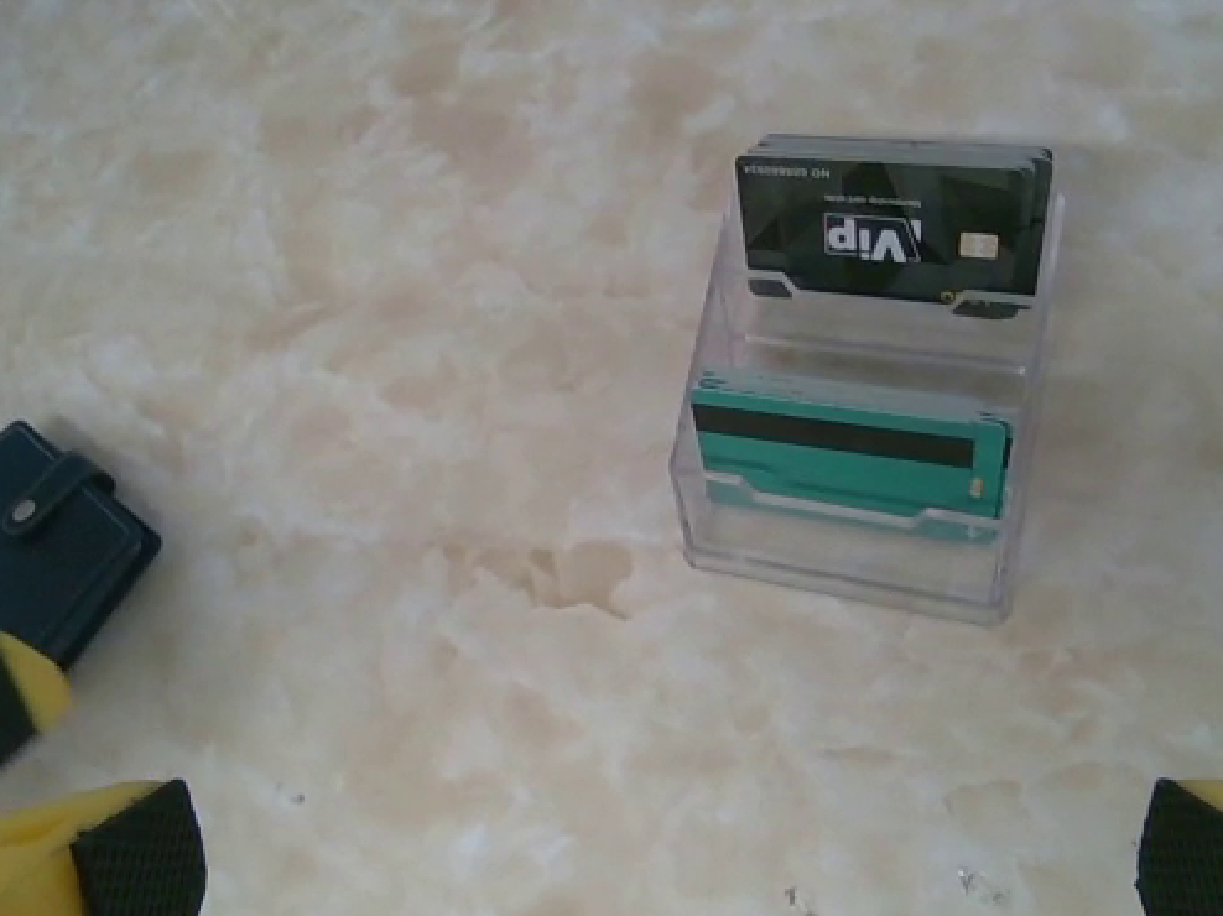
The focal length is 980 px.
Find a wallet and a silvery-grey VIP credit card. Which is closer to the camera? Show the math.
Wallet: at (30, 548), depth: about 39.9 cm
Silvery-grey VIP credit card: at (917, 221), depth: about 29.4 cm
Comparison: 29.4 < 39.9
Answer: silvery-grey VIP credit card
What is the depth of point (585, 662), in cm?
33.5
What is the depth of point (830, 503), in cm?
31.2
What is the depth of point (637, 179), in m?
0.41
